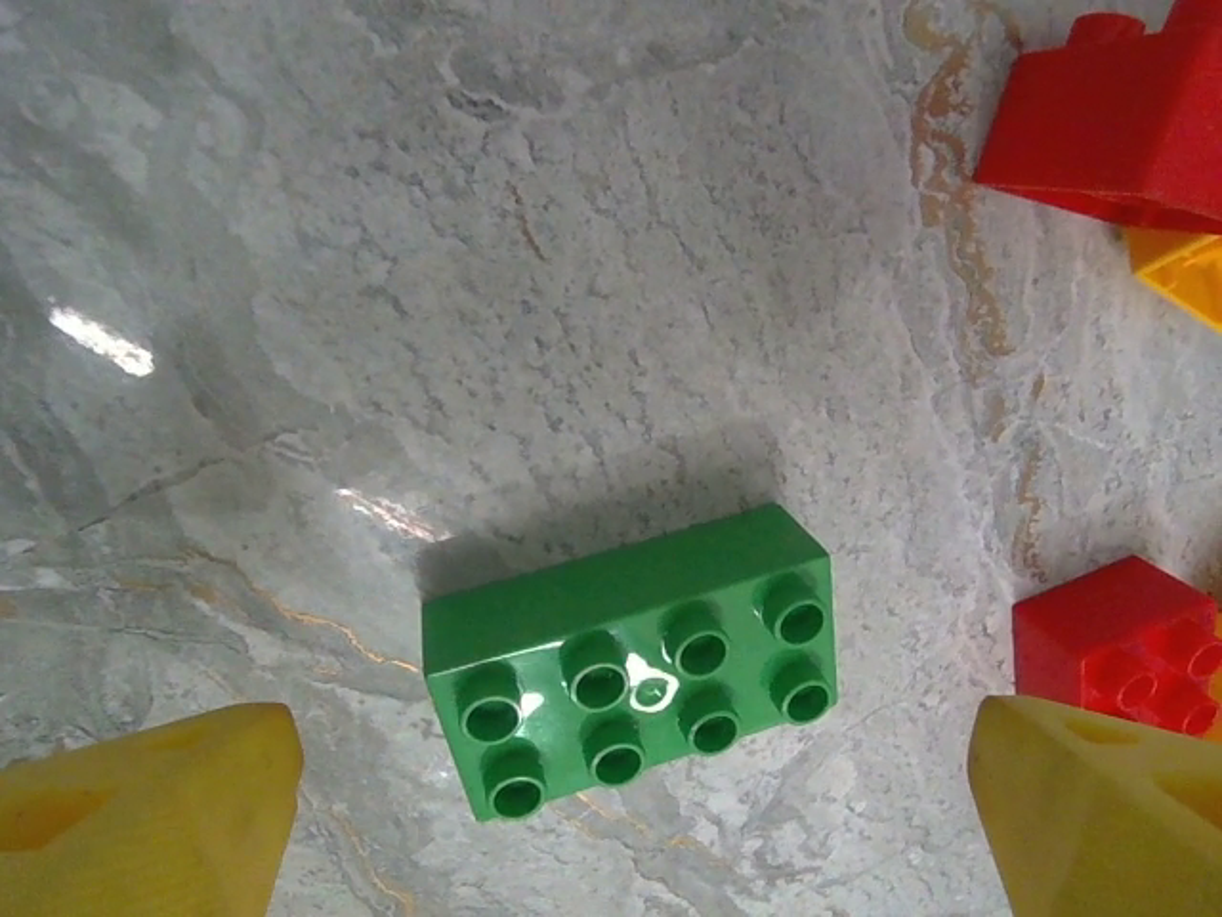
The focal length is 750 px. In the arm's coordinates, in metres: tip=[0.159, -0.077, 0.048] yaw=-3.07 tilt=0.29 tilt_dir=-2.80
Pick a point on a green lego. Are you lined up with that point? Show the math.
Green lego: at (583, 673)
Spot straight below the gripper: (594, 653)
Offset right in the image: about -0.003 m
Offset up in the image: about -0.001 m
Image right, in the arm's axes = (cos(yaw), sin(yaw)) = (cos(-3.07), sin(-3.07)) = (-0.997, -0.072)
Image up, in the arm's axes = (-sin(yaw), cos(yaw)) = (0.072, -0.997)
Move = offset right * image right + offset up * image up = -0.003 * (-0.997, -0.072) + (-0.001) * (0.072, -0.997) = (0.003, 0.001) m
Target = tip + move = (0.159, -0.077) + (0.003, 0.001) = (0.162, -0.076) m
Distance to move = sqrt(0.003^2 + 0.001^2) = 0.003 m
Lined up (within 0.02 m)? 0.003 < 0.02, so yes
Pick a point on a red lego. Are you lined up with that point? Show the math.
Red lego: at (1117, 640)
Spot straight below the gripper: (594, 653)
Offset right in the image: about 0.104 m
Offset up in the image: about -0.020 m
Image right, in the arm's axes = (cos(yaw), sin(yaw)) = (cos(-3.07), sin(-3.07)) = (-0.997, -0.072)
Image up, in the arm's axes = (-sin(yaw), cos(yaw)) = (0.072, -0.997)
Move = offset right * image right + offset up * image up = 0.104 * (-0.997, -0.072) + (-0.020) * (0.072, -0.997) = (-0.105, 0.012) m
Target = tip + move = (0.159, -0.077) + (-0.105, 0.012) = (0.054, -0.065) m
Distance to move = sqrt((-0.105)^2 + 0.012^2) = 0.106 m
Lined up (within 0.02 m)? 0.106 >= 0.02, so no
